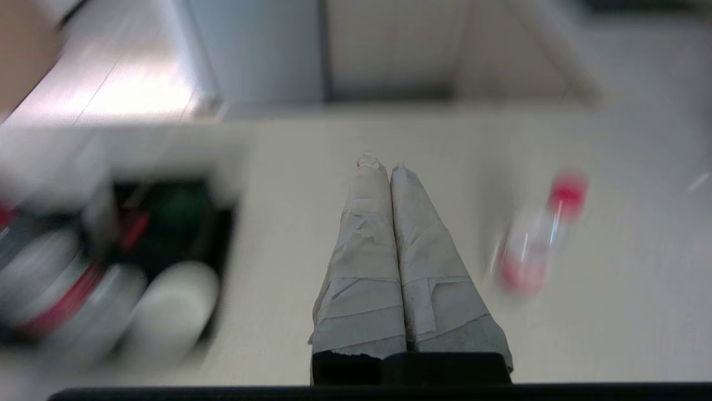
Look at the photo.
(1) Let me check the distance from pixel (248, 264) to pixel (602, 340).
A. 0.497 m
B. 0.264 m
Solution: A
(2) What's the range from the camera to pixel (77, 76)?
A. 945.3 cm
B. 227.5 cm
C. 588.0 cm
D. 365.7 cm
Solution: B
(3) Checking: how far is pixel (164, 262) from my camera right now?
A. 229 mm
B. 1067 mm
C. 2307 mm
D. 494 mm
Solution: D
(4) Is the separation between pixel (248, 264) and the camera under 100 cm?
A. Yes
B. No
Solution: A
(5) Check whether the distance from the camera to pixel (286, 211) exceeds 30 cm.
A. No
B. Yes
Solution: B
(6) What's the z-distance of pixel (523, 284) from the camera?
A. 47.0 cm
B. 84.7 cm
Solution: A
